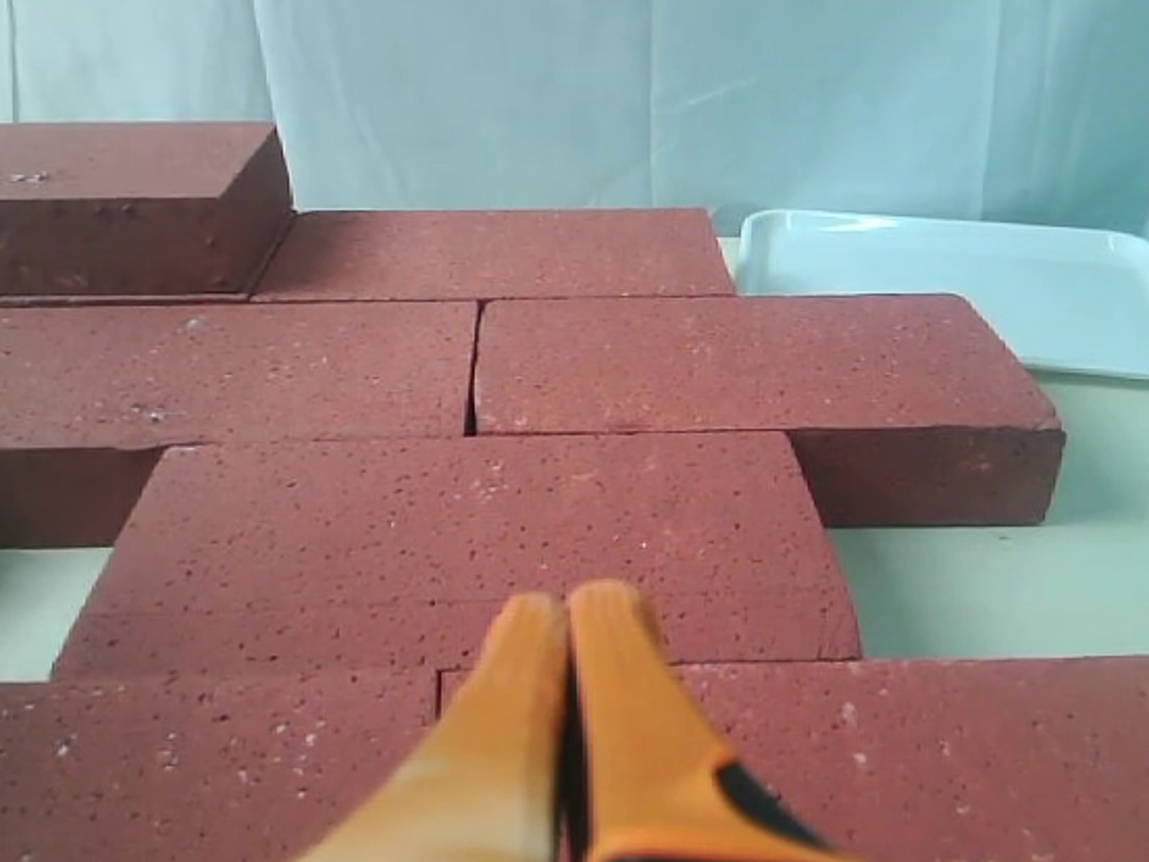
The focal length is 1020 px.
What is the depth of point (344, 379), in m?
0.432
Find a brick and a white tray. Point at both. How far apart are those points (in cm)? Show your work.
Brick: pixel (918, 423), depth ≈ 40.5 cm
White tray: pixel (1079, 302), depth ≈ 60.6 cm
Difference across the image ≈ 17.2 cm
Depth difference = 60.6 - 40.5 = 20.1 cm
Total distance = √(difference across the image² + depth difference²) = √(17.2² + 20.1²) = 26.5 cm
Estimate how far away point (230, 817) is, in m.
0.251
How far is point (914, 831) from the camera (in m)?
0.247
